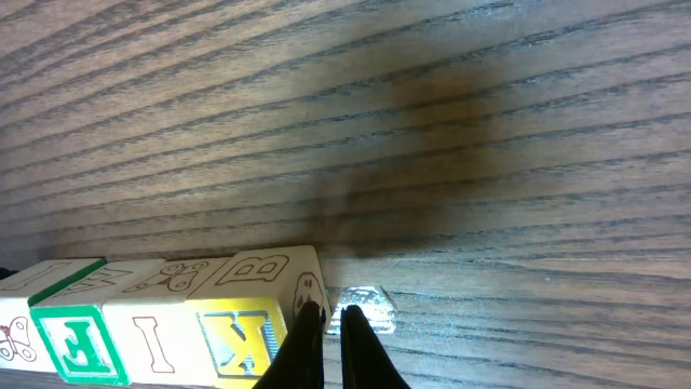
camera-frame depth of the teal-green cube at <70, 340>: 111 mm.
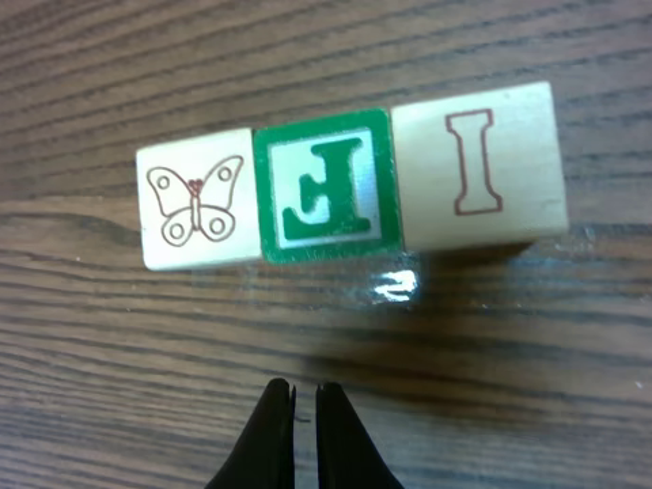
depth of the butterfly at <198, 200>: 100 mm.
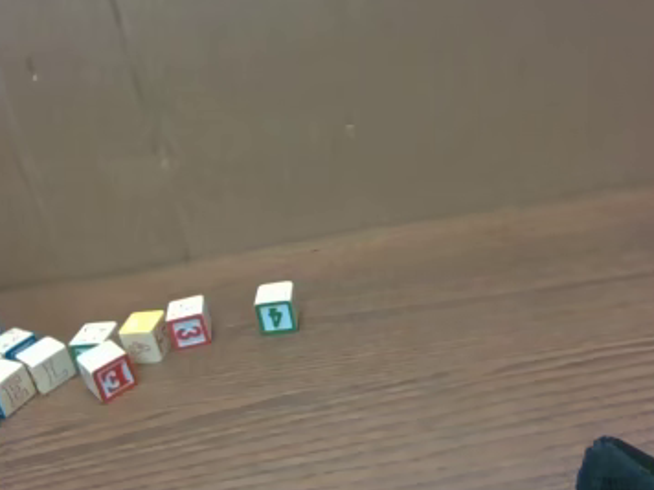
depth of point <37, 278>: 656 mm.
